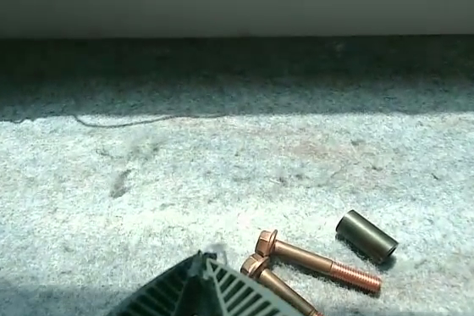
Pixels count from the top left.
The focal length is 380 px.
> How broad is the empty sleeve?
18 millimeters
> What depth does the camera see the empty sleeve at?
230 millimeters
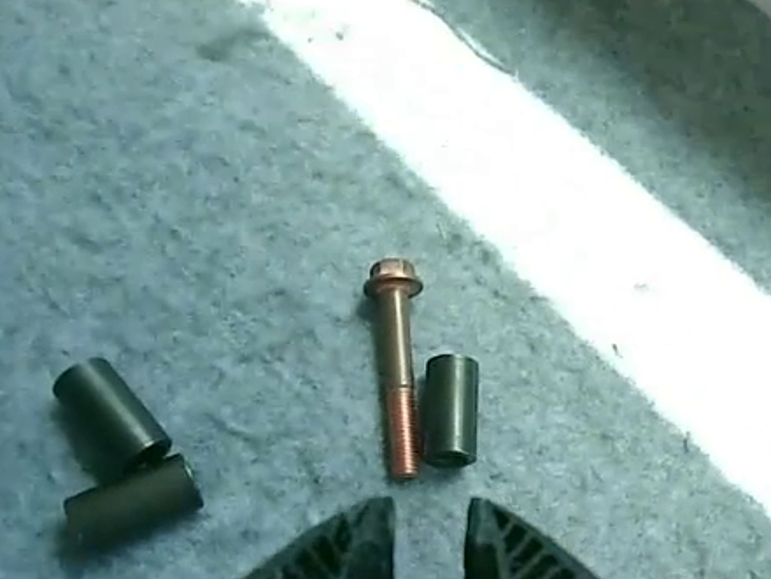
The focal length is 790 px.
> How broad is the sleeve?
19 millimeters
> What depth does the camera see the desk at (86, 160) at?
276 millimeters
